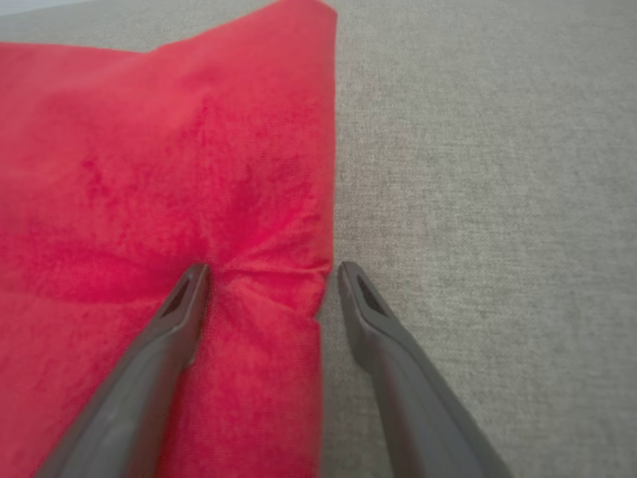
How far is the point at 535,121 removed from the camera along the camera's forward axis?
137 mm

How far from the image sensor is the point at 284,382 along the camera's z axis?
0.275 feet

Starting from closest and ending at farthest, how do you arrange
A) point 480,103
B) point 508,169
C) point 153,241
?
point 153,241 < point 508,169 < point 480,103

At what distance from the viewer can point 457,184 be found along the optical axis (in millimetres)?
120

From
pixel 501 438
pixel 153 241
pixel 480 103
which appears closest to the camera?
pixel 501 438

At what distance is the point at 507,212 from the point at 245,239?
8.7cm

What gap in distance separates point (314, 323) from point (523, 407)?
2.25 inches

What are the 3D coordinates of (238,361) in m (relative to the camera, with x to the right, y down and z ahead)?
(-0.022, 0.034, 0.087)

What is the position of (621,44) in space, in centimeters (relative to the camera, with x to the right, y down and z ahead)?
(14.8, -9.5, 17.0)

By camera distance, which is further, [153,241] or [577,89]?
[577,89]

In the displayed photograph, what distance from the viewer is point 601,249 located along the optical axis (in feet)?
0.344

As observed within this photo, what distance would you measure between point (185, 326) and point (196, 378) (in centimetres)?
1.6

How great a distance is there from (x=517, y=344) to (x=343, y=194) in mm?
70

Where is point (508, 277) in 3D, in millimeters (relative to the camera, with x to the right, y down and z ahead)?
(57, 12, 101)

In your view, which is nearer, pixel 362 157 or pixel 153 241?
pixel 153 241

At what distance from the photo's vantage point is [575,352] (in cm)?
8.9

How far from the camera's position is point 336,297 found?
102 millimetres

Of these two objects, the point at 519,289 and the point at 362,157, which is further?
the point at 362,157

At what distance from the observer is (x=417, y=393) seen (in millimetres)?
66

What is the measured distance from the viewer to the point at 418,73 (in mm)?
160

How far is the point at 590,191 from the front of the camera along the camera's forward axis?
117mm

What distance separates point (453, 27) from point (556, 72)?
2.34 inches

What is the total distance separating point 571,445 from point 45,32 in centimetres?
39.0
